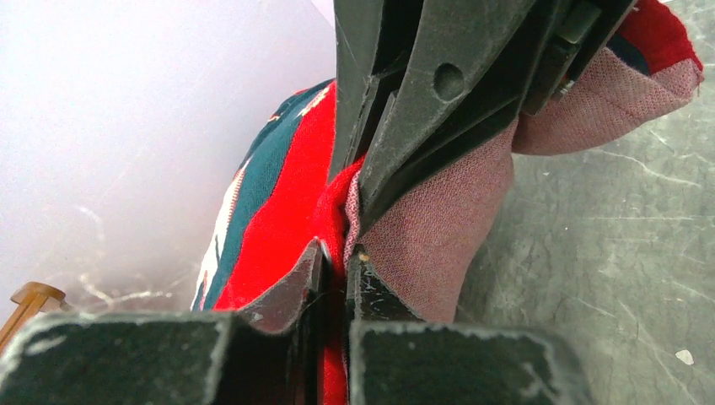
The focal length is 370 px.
Camera-wise, the surface at (40, 120) or the pillowcase at (278, 210), which is closer?
the pillowcase at (278, 210)

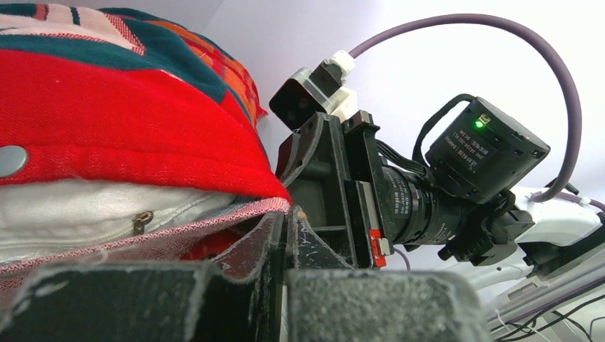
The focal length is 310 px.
Camera-wise, the surface at (364, 313) or the surface at (529, 70), which is closer?
the surface at (364, 313)

